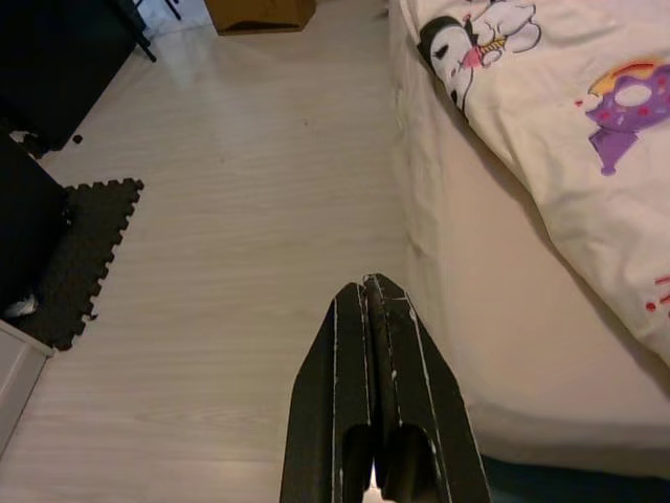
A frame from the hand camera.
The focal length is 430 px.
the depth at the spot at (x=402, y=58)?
71.8 centimetres
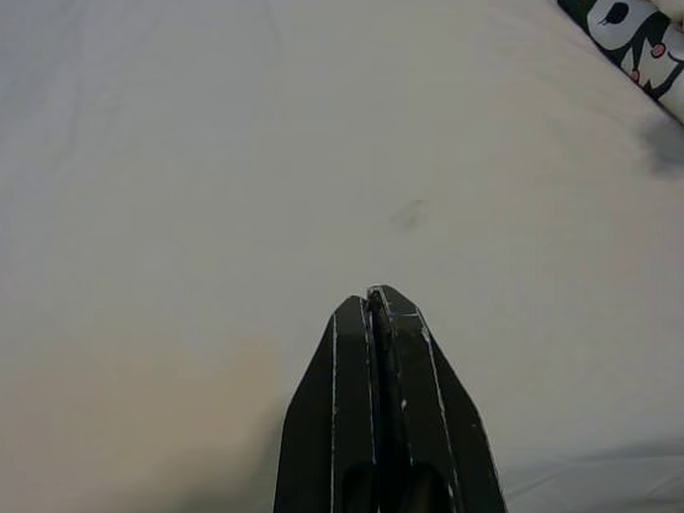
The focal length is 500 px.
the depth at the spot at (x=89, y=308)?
24.7 centimetres
